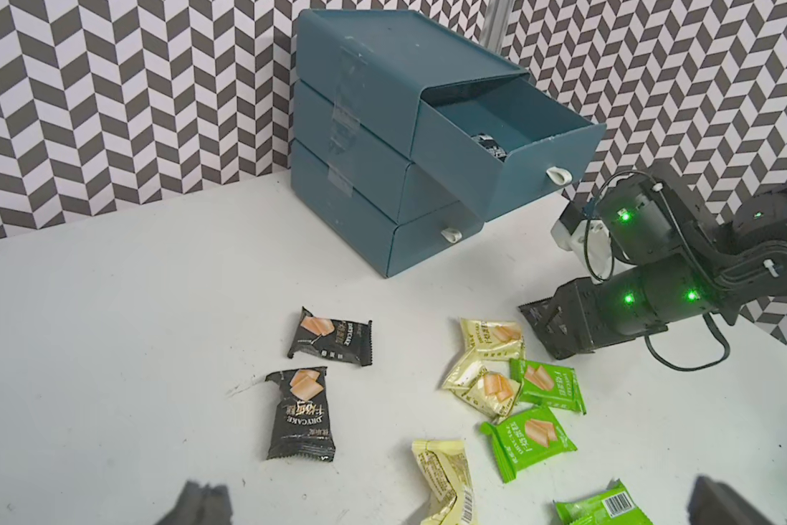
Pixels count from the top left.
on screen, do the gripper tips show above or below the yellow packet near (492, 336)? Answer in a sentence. The gripper tips appear below the yellow packet near (492, 336) in the image.
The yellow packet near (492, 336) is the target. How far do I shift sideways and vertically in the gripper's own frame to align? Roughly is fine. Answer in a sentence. The alignment correction needed for the yellow packet near (492, 336) in the gripper frame is 7 cm to the right and 26 cm down.
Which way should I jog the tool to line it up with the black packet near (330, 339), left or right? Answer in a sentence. To grasp the black packet near (330, 339), the jaws have to slide left.
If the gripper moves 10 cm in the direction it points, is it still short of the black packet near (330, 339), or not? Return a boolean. true
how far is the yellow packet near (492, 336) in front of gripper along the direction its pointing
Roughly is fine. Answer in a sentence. The forward offset of the yellow packet near (492, 336) from the gripper's fingertips along the gripper's axis is 35 cm.
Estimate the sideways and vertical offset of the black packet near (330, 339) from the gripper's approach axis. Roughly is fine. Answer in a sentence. The sideways and vertical offset from the gripper's axis to the black packet near (330, 339) is 10 cm to the left and 23 cm down.
